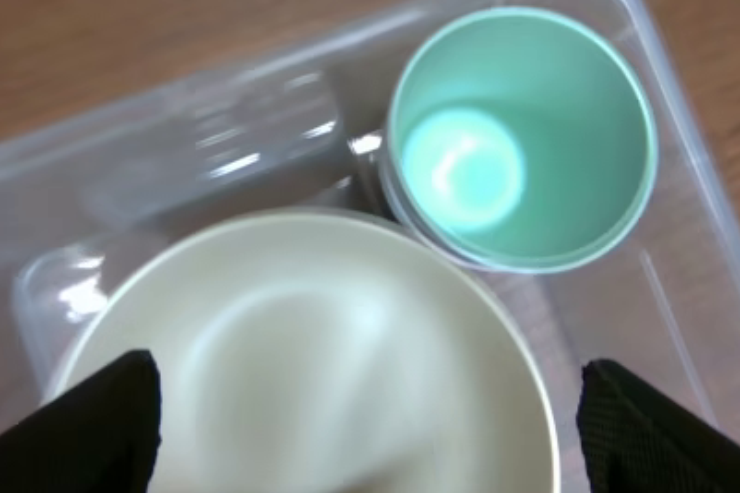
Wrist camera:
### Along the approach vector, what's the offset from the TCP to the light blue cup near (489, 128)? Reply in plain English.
Along the tool axis, the light blue cup near (489, 128) sits beyond the tool tip by 0.152 metres.

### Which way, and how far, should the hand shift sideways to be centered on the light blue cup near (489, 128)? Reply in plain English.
Compared with the fingertips, the light blue cup near (489, 128) sits off to the side by 0.046 metres right.

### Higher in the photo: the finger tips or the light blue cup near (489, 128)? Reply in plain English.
The light blue cup near (489, 128) is higher in the photo.

